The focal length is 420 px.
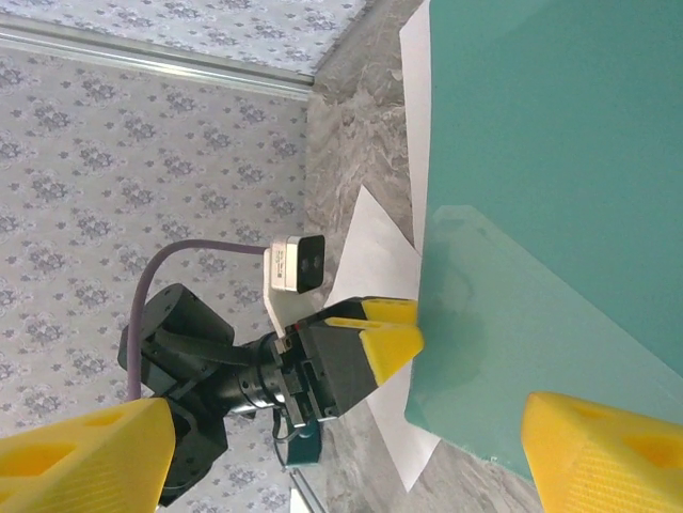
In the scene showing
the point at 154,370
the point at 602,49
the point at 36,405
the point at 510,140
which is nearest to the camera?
the point at 602,49

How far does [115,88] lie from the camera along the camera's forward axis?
2.319 ft

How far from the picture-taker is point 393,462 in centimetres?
46.2

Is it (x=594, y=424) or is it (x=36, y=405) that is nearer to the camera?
(x=594, y=424)

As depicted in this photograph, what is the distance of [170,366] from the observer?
30.8cm

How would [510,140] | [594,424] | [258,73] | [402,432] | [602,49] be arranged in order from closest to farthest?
[594,424]
[602,49]
[510,140]
[402,432]
[258,73]

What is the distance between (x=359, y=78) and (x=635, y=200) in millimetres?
430

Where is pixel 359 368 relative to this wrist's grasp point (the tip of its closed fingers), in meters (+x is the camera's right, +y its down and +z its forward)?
(0.009, 0.032, 0.161)

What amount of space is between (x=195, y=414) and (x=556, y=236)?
0.291 m

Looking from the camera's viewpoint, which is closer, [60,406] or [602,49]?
[602,49]

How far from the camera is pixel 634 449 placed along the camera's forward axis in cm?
6.8

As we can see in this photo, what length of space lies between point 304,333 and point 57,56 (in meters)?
0.702

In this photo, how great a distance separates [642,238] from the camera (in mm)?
219

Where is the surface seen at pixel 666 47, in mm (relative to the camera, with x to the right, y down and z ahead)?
(161, -104, 206)

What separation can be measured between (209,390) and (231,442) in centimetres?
52.0

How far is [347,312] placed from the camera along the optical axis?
0.333 metres

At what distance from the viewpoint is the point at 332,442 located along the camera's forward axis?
2.060 feet

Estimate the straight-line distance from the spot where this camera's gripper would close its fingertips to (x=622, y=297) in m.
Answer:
0.201

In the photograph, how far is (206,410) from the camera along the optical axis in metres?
0.336

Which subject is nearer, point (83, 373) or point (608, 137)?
point (608, 137)

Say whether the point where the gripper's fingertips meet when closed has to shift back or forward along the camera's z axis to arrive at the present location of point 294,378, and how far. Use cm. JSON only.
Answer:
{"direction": "forward", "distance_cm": 18.2}

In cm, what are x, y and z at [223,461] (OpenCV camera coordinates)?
(-22.5, 38.4, 77.9)

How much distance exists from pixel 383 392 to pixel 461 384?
0.220 m

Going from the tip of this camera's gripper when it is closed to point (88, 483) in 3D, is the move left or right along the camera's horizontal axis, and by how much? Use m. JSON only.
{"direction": "left", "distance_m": 0.041}

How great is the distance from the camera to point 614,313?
228mm

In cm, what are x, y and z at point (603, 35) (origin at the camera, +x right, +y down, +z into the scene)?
(14.5, -12.3, 22.9)

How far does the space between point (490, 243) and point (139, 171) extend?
0.648 metres
